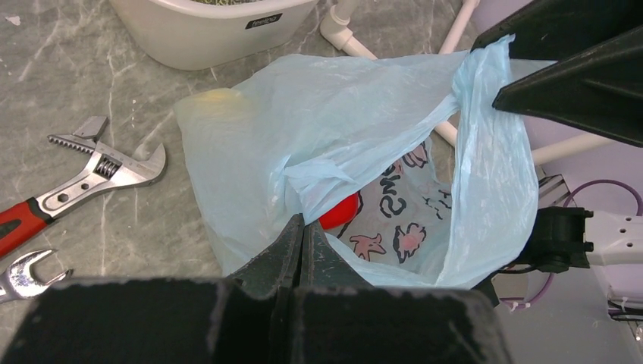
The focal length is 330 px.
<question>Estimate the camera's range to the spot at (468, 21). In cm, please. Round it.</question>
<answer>Around 70 cm.</answer>
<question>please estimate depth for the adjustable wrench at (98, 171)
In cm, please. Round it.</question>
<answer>Around 33 cm.</answer>
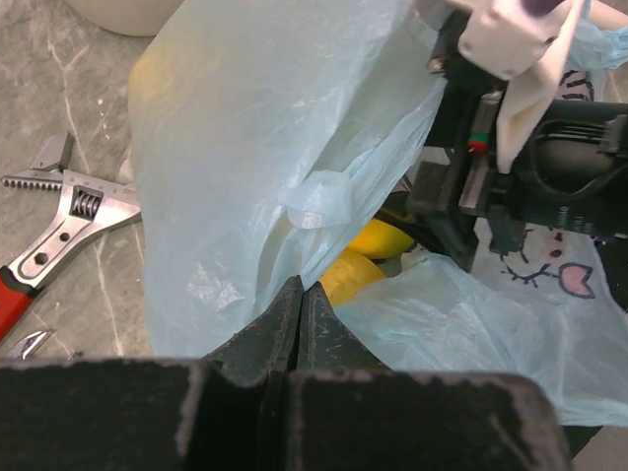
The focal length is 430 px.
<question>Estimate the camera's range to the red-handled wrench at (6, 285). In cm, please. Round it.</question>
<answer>Around 28 cm.</answer>
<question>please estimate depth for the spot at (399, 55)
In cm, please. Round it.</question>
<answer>Around 16 cm.</answer>
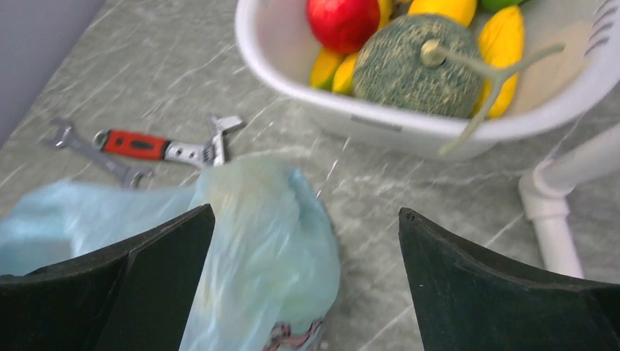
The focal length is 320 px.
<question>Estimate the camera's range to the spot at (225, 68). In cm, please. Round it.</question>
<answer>Around 45 cm.</answer>
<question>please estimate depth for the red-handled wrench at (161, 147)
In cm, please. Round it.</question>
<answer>Around 42 cm.</answer>
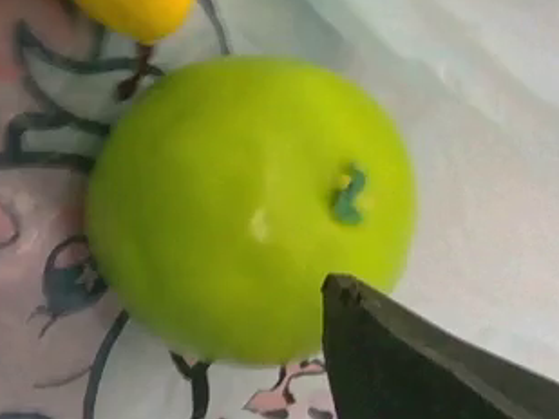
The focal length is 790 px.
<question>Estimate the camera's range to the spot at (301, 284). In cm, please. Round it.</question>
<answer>Around 18 cm.</answer>
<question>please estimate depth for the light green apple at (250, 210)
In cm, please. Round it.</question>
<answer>Around 18 cm.</answer>
